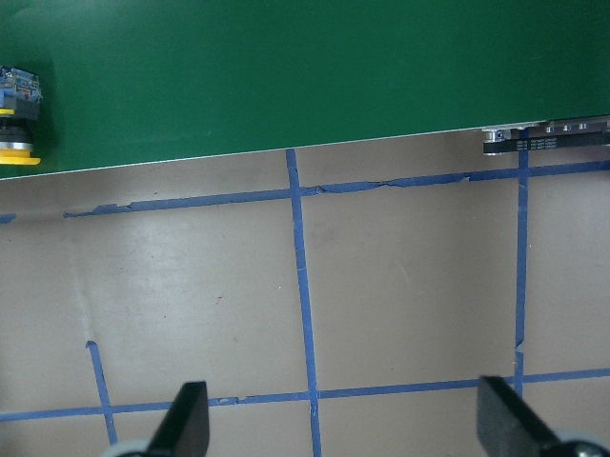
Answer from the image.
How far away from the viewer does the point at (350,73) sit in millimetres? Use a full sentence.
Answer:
From where the picture was taken, the point at (350,73) is about 371 millimetres away.
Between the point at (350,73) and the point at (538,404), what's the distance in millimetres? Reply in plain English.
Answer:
Straight-line distance, the point at (350,73) to the point at (538,404): 435 millimetres.
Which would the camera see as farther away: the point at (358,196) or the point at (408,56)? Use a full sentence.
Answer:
Out of the point at (358,196) and the point at (408,56), the one further from the camera is the point at (358,196).
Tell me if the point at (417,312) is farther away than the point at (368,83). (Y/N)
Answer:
Y.
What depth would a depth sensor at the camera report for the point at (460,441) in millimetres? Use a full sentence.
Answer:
The photo places the point at (460,441) at a depth of 528 millimetres.
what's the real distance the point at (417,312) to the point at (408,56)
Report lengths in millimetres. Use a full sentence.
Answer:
The actual distance between the point at (417,312) and the point at (408,56) is close to 271 millimetres.
